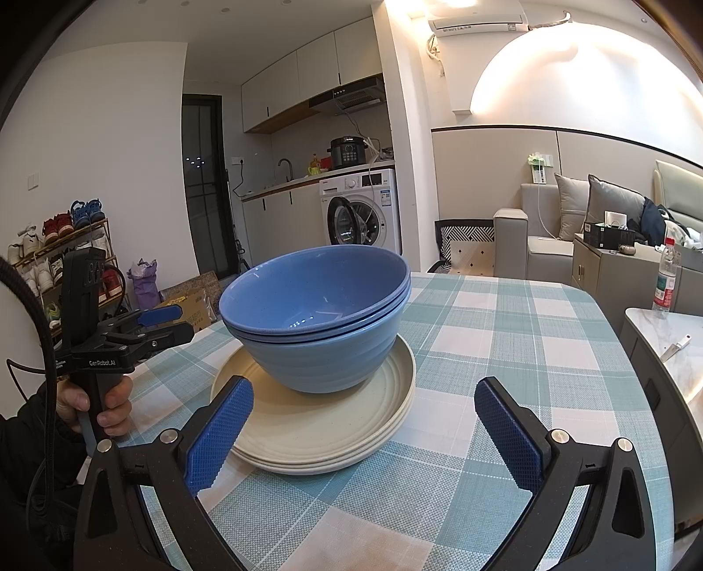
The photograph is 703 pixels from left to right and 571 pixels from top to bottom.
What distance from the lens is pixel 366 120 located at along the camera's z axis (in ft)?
6.611

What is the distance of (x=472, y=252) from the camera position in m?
2.054

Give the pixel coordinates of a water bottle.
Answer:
(666, 277)

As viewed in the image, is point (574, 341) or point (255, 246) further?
point (255, 246)

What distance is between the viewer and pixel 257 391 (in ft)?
0.840

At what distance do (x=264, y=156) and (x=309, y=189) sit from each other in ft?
3.914

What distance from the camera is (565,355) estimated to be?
0.858 feet

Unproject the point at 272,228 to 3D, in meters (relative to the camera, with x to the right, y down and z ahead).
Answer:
(-0.896, -0.740, 2.465)

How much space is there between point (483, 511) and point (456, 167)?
221.8 cm

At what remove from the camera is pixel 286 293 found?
28.9 centimetres

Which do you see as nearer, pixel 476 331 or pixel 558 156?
pixel 476 331

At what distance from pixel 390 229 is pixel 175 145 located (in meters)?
1.694

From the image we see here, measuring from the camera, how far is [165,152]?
126.1 cm

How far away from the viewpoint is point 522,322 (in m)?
0.354

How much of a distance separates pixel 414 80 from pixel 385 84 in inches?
13.92

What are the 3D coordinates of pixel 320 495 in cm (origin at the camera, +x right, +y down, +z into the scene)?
(-3.1, 13.7, 15.6)

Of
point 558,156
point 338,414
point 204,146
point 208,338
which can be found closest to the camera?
point 338,414

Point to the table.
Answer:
[505, 334]

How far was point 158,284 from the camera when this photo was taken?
1451 millimetres
